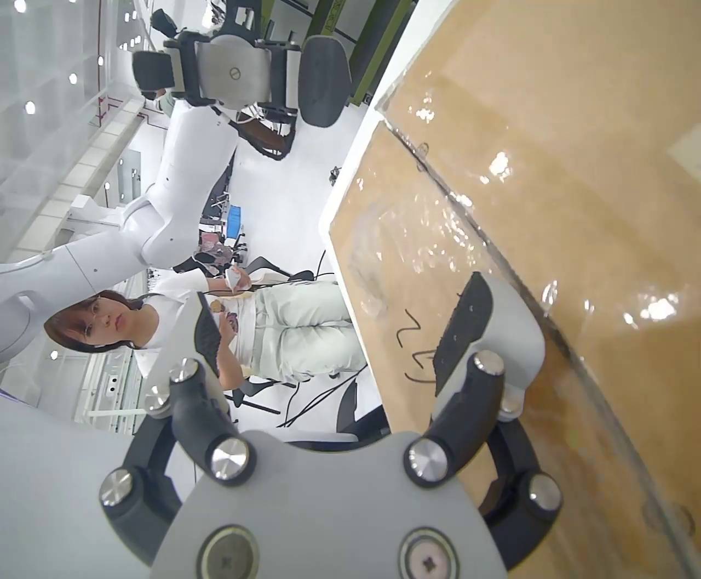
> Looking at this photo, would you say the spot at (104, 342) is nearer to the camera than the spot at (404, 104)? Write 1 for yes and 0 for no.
0
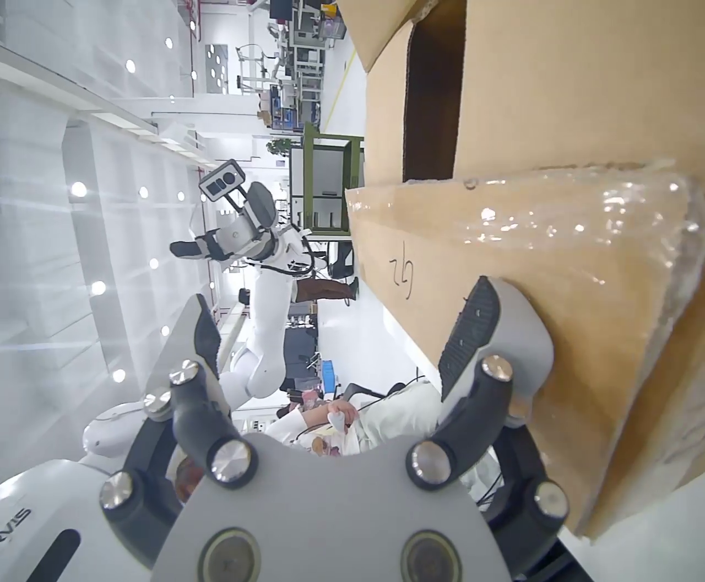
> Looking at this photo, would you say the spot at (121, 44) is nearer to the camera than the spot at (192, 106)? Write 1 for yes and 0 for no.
1
